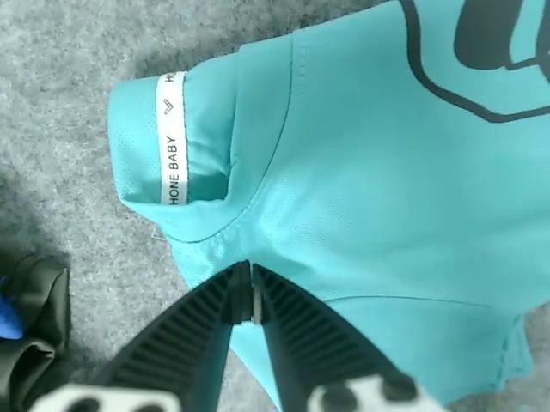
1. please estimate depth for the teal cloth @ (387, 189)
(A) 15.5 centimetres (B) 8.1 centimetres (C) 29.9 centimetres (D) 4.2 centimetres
A
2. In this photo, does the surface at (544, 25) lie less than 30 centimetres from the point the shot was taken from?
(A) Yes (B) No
A
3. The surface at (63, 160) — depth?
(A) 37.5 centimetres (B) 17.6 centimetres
B
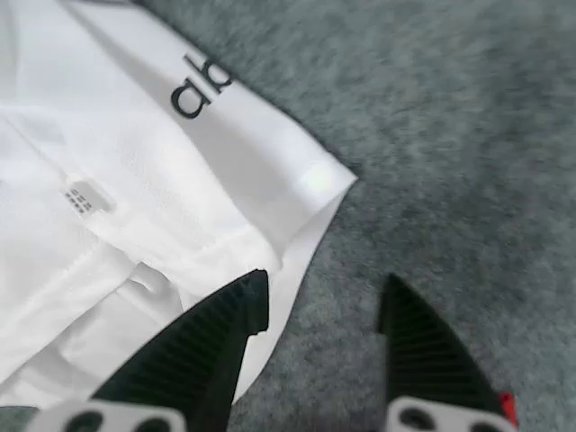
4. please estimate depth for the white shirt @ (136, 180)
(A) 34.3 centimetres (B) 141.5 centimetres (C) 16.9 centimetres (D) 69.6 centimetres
C
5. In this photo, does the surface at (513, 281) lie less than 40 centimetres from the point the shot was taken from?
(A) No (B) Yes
B
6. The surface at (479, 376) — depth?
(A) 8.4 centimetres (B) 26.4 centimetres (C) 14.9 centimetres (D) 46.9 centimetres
A
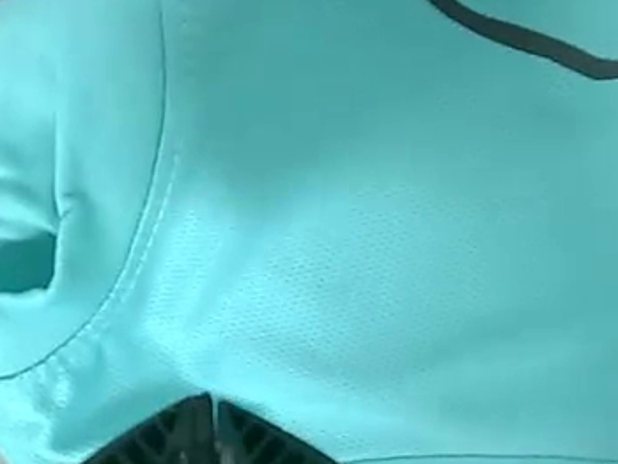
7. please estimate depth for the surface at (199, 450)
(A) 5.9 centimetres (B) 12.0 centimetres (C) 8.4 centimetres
B
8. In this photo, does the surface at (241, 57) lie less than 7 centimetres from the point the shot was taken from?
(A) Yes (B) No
B
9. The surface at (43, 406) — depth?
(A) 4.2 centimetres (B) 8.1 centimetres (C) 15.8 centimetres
C
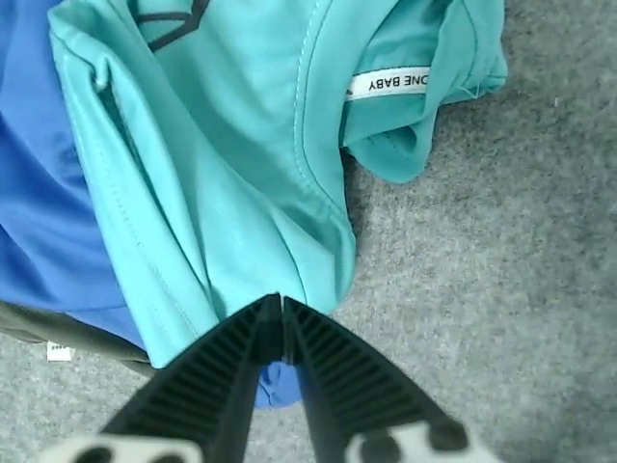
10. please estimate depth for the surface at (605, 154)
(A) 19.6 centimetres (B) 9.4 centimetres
A
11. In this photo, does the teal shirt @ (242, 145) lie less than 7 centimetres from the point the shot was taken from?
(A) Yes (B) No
B
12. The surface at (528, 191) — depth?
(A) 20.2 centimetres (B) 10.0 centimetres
A
